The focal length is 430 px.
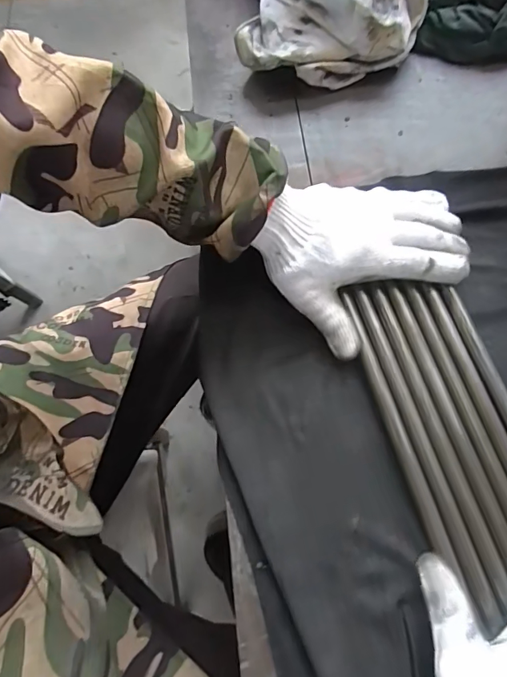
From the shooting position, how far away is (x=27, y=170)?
248 mm

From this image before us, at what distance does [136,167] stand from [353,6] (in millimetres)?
278

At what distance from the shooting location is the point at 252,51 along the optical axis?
0.38 metres

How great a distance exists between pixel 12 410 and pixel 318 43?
42.2cm

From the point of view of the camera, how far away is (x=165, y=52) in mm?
1287

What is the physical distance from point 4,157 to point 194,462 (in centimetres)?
85.6

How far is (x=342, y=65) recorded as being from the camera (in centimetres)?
39.5

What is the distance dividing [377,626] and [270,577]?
0.252 ft

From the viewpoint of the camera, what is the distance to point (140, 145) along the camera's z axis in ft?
0.87

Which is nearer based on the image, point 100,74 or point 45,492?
point 100,74

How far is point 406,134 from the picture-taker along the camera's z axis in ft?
1.29

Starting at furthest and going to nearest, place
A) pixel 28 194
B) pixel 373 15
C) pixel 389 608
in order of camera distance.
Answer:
pixel 373 15, pixel 389 608, pixel 28 194

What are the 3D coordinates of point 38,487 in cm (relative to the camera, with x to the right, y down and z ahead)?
(-15.2, 10.2, 33.8)

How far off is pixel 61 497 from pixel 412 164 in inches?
16.00

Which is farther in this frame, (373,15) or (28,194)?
(373,15)

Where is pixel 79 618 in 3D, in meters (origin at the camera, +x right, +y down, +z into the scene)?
(-0.101, 0.161, 0.288)

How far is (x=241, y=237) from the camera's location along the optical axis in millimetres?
305

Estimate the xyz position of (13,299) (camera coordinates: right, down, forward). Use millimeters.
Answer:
(-545, -98, 1024)

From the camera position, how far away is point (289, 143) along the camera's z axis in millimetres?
396

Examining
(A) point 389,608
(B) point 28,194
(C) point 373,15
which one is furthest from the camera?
(C) point 373,15

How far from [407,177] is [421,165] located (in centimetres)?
1.9

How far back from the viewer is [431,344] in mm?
341

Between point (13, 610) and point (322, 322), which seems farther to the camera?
point (322, 322)
